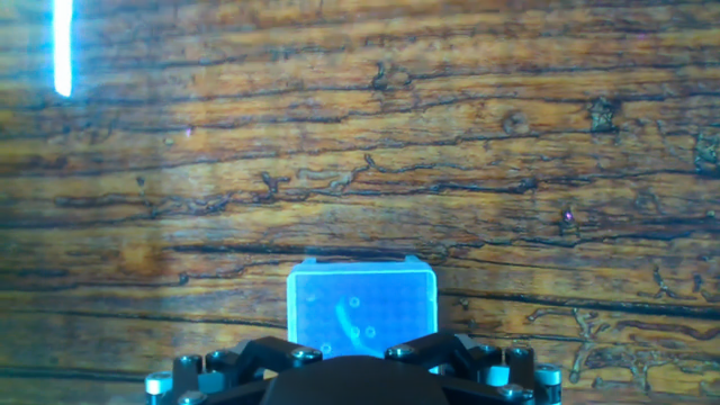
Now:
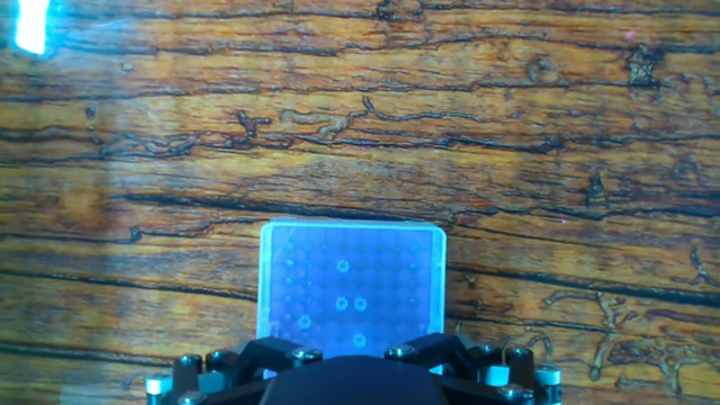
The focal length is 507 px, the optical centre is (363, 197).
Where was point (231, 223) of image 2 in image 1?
[261, 265]
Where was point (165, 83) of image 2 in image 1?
[201, 153]
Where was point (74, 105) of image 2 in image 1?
[127, 175]
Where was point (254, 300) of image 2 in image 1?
[283, 329]
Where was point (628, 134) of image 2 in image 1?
[593, 173]
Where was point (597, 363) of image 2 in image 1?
[576, 368]
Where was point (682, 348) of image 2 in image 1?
[649, 352]
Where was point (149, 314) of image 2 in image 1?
[197, 343]
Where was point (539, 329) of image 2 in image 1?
[524, 341]
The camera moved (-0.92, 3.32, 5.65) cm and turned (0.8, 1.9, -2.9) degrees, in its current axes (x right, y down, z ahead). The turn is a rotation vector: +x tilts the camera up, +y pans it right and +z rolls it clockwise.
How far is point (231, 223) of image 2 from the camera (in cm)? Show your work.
Same point in image 1: (261, 265)
Lens distortion: small
Without the rotation = (261, 265) rotated by (-0.8, -1.9, 2.9) degrees = (240, 267)
Parallax in y = 267 − 223 = 44 px
Pixels from centre = 267 − 197 = 70 px
Depth = (focal length × move down − pixels from centre × move ahead) ÷ parallax = (507 × 3.32 − 70 × 5.65) ÷ 44 = (1683.24 − 395.5) ÷ 44 = 1287.74 ÷ 44 = 29.3 cm
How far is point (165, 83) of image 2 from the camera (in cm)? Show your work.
Same point in image 1: (201, 153)
Lens distortion: small
Without the rotation = (201, 153) rotated by (-0.8, -1.9, 2.9) degrees = (185, 151)
Parallax in y = 151 − 83 = 68 px
Pixels from centre = 151 − 197 = -46 px
Depth = (focal length × move down − pixels from centre × move ahead) ÷ parallax = (507 × 3.32 − (-46) × 5.65) ÷ 68 = (1683.24 − (-259.9)) ÷ 68 = 1943.14 ÷ 68 = 28.6 cm
